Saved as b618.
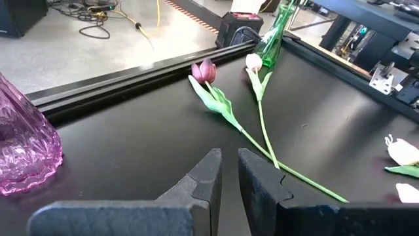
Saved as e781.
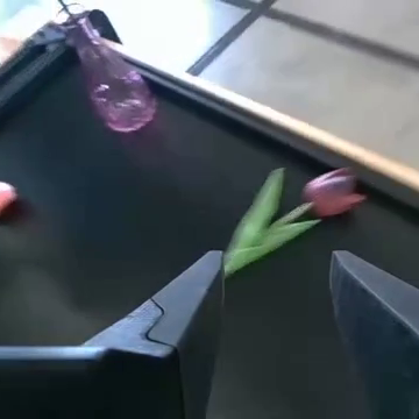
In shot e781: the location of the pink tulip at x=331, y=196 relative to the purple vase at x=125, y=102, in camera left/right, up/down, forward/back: 223mm to the right, 112mm down and 92mm back
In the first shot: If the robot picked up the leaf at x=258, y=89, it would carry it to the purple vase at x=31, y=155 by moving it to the left in the frame.
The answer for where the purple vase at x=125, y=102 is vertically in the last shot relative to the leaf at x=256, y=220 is up.
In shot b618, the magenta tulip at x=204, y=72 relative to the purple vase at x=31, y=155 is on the right.
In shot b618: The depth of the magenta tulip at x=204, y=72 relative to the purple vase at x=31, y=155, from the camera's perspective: farther.
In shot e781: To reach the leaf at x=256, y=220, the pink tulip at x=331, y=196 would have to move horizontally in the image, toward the left.
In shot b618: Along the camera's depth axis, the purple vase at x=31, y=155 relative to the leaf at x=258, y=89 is closer.
